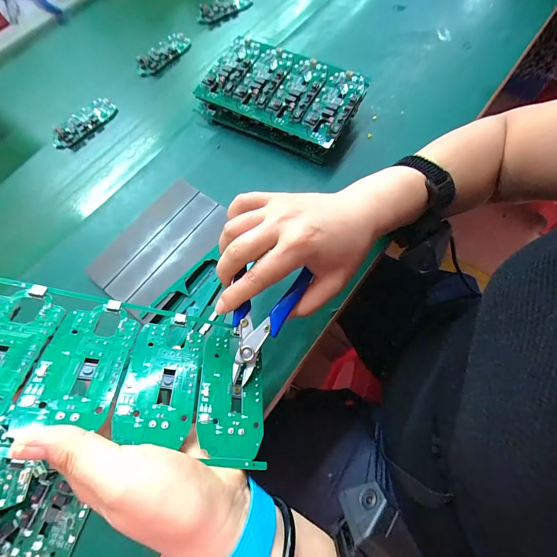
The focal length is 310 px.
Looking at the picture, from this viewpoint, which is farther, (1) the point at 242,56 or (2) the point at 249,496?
(1) the point at 242,56

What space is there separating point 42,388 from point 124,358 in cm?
4.5

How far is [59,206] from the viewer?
1.282ft

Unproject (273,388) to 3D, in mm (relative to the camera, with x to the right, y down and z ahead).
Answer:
(-5, 102, 286)

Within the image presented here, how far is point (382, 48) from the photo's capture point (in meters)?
0.450

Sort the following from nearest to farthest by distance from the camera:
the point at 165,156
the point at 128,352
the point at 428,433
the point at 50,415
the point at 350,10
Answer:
1. the point at 50,415
2. the point at 128,352
3. the point at 428,433
4. the point at 165,156
5. the point at 350,10

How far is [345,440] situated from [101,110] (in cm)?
56.8

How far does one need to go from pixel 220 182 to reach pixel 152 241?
0.375 ft

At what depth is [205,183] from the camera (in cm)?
38.8

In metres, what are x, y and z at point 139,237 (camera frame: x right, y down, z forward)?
(-0.153, -0.046, 0.340)

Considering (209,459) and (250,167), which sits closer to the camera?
(209,459)

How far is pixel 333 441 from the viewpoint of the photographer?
431 millimetres

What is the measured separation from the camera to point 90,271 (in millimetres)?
327

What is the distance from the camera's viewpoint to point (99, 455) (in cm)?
14.8

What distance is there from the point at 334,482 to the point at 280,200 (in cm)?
35.0

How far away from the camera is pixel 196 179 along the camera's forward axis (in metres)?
0.383

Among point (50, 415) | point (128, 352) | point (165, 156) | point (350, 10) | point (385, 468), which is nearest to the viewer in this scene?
point (50, 415)

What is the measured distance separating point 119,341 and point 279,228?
0.136m

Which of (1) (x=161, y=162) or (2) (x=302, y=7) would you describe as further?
(2) (x=302, y=7)

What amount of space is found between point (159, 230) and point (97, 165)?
15.6cm

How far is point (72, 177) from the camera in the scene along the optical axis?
406 mm

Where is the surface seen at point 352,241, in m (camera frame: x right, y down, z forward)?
(0.055, -0.028, 0.230)

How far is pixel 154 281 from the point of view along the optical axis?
1.050ft
